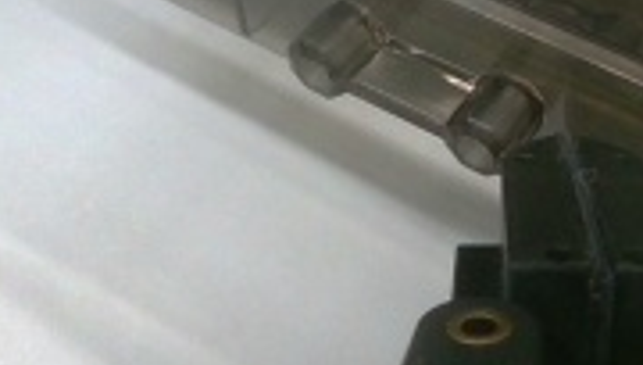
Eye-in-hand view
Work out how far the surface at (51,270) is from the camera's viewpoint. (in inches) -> About 7.6 in
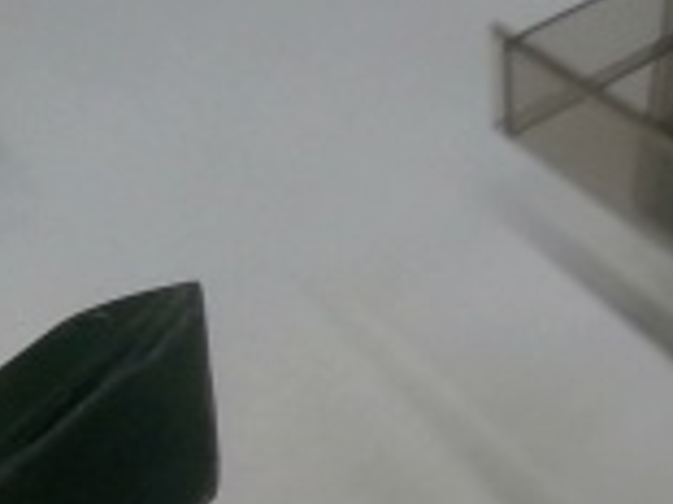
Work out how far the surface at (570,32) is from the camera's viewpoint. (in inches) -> About 8.7 in
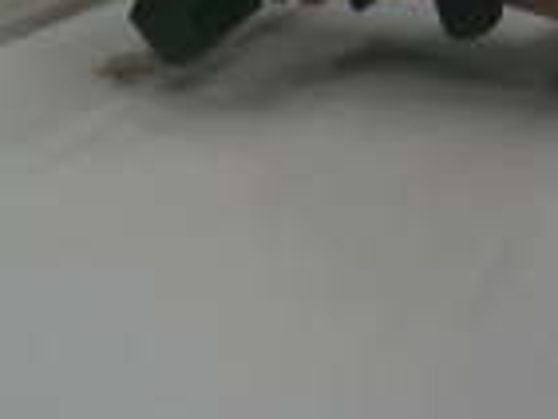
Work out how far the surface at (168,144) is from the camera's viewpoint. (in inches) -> About 11.6 in
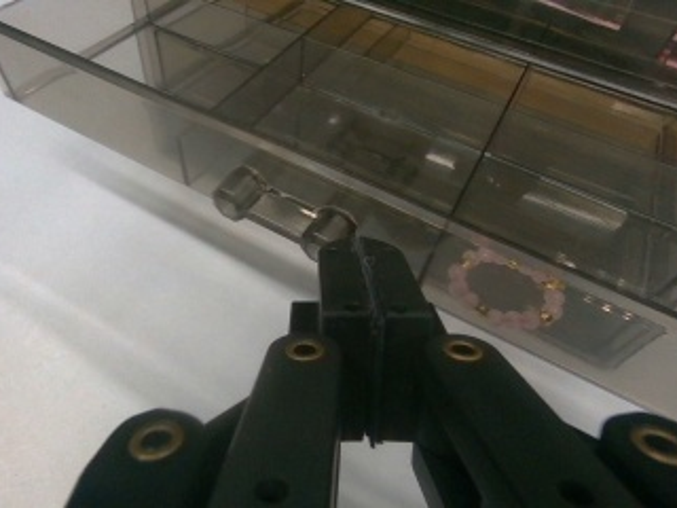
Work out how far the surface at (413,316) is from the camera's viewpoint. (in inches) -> About 3.0 in
